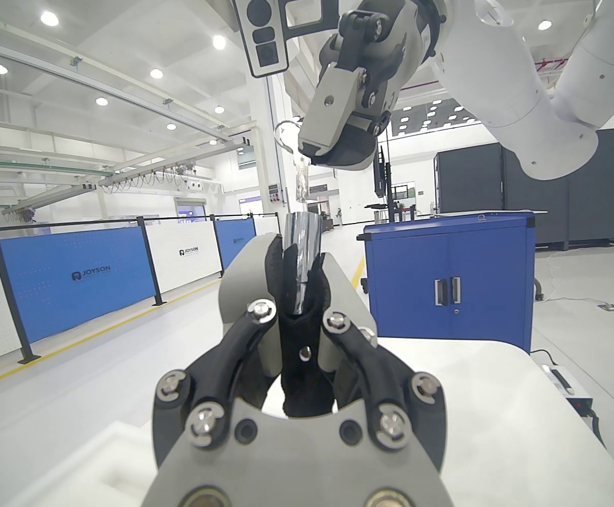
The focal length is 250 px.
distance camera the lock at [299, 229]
0.12 m
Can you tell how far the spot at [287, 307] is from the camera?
0.11 m
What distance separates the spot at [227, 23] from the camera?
3.67 m
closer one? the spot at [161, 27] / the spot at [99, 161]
the spot at [161, 27]
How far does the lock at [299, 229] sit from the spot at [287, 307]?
0.04 m
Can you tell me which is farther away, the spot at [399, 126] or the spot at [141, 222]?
the spot at [399, 126]
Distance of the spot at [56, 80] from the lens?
3.52 m
